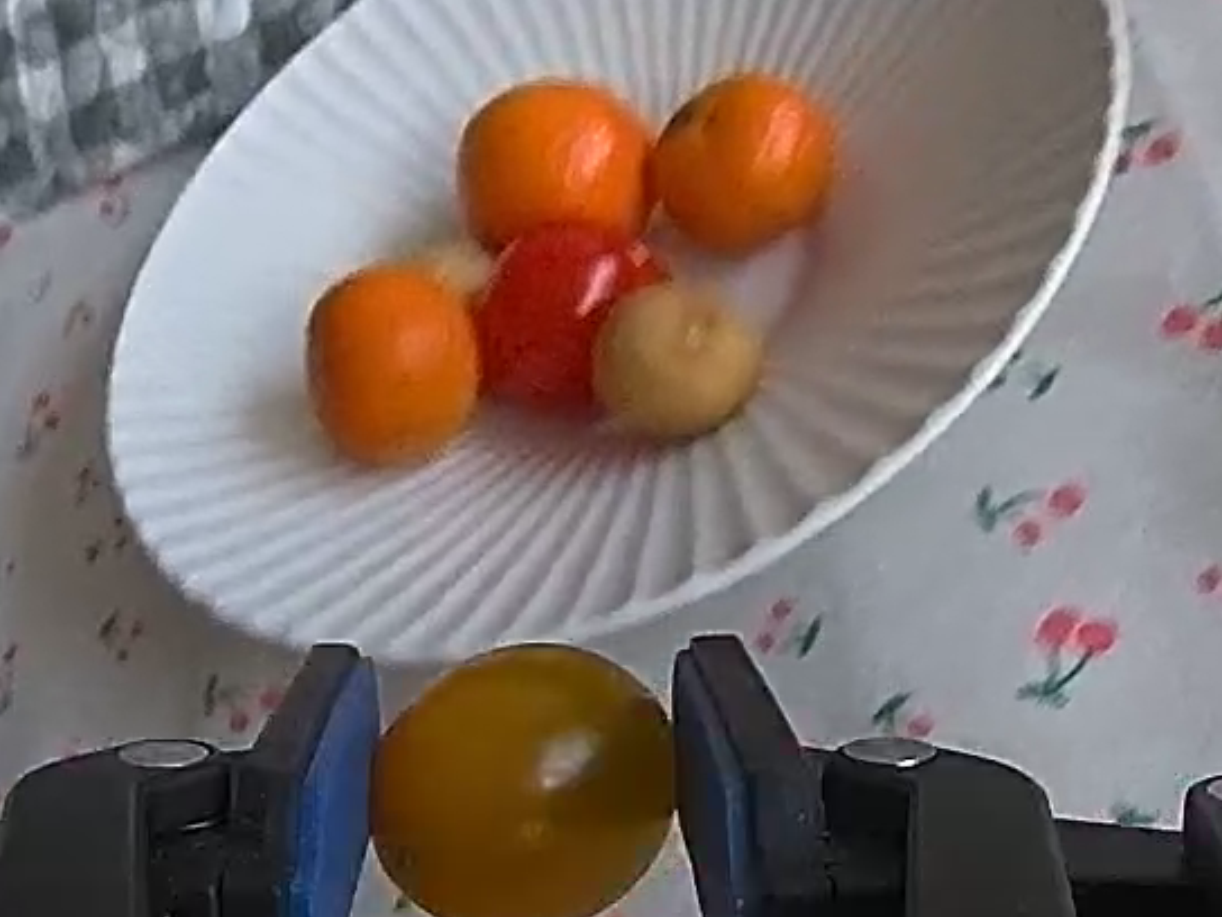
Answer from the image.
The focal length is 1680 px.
Which direction on screen, down or up, brings the brownish-yellow round fruit at pixel x=522, y=799 to the small tan fruit at pixel x=670, y=371? up
Would the small tan fruit at pixel x=670, y=371 be too wide to fit between fingers spread 1.3 centimetres apart? yes
Which vertical direction in the image is the glossy red fruit at pixel x=558, y=279 from the brownish-yellow round fruit at pixel x=522, y=799? Answer up or down. up
From the camera's viewpoint, does the glossy red fruit at pixel x=558, y=279 sit closer or farther than the brownish-yellow round fruit at pixel x=522, y=799? farther
If the robot picked up the small tan fruit at pixel x=670, y=371 and carried it to the brownish-yellow round fruit at pixel x=522, y=799, would that object end up farther from the camera or closer to it than where it started? closer
